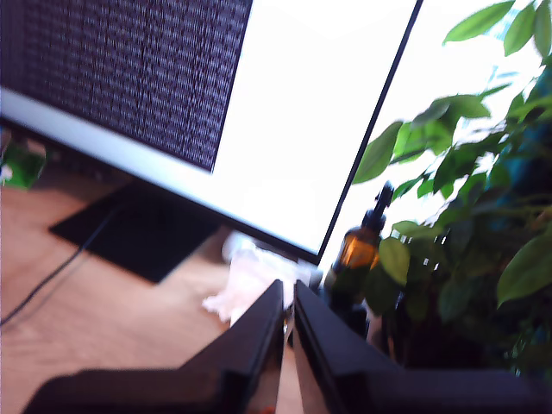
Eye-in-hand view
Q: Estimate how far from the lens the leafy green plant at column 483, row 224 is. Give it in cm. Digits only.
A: 38.2
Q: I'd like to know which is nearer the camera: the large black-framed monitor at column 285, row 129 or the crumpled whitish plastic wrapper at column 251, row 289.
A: large black-framed monitor
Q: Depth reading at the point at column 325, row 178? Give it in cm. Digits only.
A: 42.4
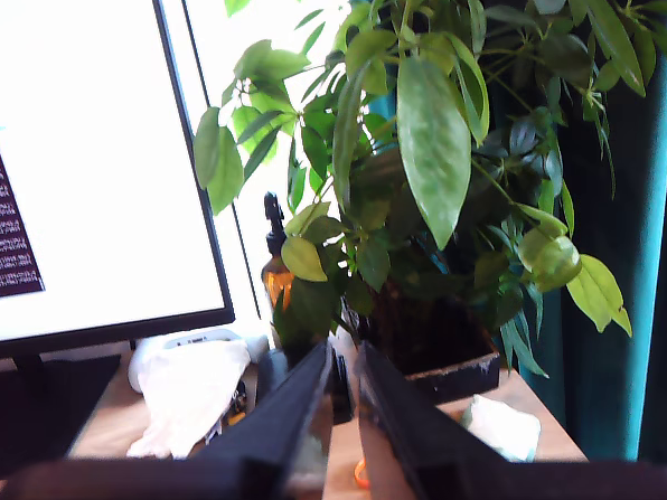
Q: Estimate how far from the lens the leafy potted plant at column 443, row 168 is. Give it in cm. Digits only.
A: 22.1
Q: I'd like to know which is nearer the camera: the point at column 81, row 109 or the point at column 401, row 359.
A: point at column 81, row 109
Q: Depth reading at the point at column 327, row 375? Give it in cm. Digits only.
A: 11.1
